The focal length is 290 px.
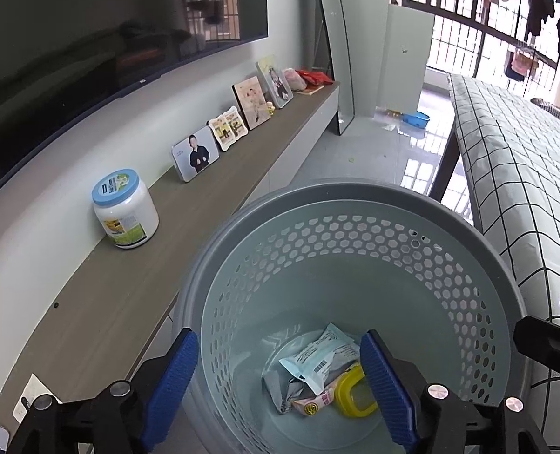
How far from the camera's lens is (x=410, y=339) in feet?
0.97

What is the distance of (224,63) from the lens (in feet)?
3.18

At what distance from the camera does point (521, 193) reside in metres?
0.23

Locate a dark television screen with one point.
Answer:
[46,32]

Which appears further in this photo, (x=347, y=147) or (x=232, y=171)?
(x=347, y=147)

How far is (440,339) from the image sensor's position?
25.2cm

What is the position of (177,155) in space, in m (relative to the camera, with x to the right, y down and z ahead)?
(-0.294, -0.212, 0.772)

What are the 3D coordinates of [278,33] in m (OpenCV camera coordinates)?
(-0.009, -1.043, 1.273)

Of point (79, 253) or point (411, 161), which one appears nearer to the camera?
point (79, 253)

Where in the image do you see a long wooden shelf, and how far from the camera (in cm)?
[195, 209], 73.8 cm

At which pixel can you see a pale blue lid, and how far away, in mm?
(116, 187), 574 mm

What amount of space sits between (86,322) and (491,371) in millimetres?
687

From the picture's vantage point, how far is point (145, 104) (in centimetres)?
69.8

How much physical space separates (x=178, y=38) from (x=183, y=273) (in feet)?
2.03

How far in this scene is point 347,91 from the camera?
6.317 feet

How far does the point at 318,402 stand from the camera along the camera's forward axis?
0.32 m

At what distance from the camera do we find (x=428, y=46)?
1.59 metres

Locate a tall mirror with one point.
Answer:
(338, 41)

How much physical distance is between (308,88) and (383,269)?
1.39m

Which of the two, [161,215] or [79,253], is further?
[161,215]

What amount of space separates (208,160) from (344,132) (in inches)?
51.26
